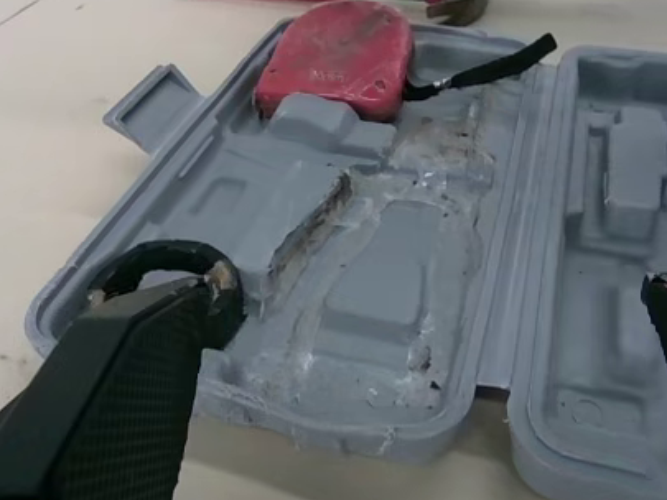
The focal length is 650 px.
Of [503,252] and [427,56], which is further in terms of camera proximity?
[427,56]

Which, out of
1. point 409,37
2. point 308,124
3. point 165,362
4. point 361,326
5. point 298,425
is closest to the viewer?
point 165,362

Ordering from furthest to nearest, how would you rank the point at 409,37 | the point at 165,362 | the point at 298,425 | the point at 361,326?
the point at 409,37, the point at 361,326, the point at 298,425, the point at 165,362

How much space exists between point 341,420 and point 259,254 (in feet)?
0.194

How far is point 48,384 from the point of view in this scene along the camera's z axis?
0.067 metres

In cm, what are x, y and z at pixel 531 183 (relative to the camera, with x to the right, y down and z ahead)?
(6.4, -2.2, 20.8)

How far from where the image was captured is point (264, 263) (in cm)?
19.1

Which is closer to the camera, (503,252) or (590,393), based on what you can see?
(590,393)

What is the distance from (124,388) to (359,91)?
19.7cm

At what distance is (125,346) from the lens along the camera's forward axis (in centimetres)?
7.2

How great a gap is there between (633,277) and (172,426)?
144mm

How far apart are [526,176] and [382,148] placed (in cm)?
5.2

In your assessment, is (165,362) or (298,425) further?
(298,425)

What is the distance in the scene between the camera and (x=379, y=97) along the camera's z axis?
0.810ft

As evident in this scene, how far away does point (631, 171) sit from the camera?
0.204m

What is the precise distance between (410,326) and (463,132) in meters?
0.096

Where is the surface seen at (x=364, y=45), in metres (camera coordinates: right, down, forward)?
(0.012, -0.085, 0.266)

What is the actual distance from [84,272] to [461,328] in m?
0.107

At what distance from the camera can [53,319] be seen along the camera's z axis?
0.177m

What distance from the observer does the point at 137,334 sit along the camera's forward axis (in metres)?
0.074

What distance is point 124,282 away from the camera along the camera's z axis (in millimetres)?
190

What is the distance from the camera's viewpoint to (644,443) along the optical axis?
14.2cm

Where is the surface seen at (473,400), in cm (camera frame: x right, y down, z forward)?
(3.6, 3.9, 16.5)
